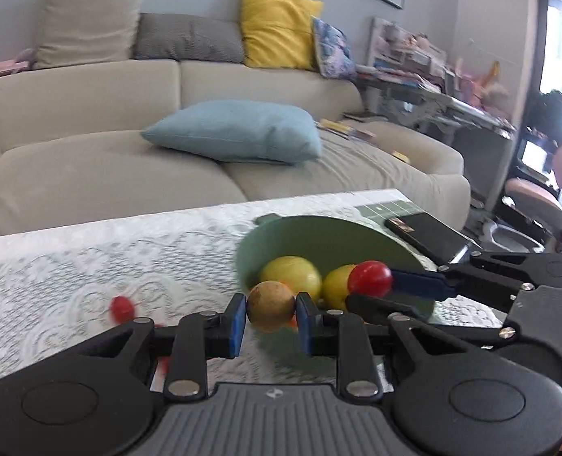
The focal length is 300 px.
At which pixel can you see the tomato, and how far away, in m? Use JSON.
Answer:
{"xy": [370, 279], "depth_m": 0.185}

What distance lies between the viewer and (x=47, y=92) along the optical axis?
2.567 ft

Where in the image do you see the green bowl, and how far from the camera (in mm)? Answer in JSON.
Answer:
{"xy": [338, 233], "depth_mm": 361}

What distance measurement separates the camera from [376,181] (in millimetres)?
827

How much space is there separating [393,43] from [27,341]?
2103 mm

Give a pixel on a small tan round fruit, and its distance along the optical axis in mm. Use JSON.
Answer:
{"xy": [271, 311], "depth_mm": 146}

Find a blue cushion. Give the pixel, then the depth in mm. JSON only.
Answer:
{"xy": [232, 132], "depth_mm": 695}

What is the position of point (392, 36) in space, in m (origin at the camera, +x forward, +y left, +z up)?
(1.541, -0.707, 1.206)

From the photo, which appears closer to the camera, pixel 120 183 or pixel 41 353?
pixel 41 353

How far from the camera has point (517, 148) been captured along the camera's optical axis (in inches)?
66.07

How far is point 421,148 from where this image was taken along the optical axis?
3.685ft

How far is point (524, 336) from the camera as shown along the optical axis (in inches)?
3.75

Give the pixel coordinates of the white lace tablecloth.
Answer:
(49, 274)

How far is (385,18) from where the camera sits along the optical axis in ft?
5.011

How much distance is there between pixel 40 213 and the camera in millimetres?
419

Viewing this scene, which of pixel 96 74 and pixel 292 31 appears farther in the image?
pixel 292 31

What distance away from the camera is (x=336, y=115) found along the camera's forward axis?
1466 millimetres

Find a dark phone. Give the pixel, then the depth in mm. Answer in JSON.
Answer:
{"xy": [427, 233], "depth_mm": 525}

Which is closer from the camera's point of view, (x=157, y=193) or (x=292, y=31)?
(x=157, y=193)

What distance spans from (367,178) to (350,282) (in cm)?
68.0

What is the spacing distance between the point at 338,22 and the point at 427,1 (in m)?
0.941

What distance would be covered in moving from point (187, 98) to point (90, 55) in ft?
1.494

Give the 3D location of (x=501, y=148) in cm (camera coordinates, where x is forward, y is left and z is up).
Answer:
(177.5, -165.0, 59.4)
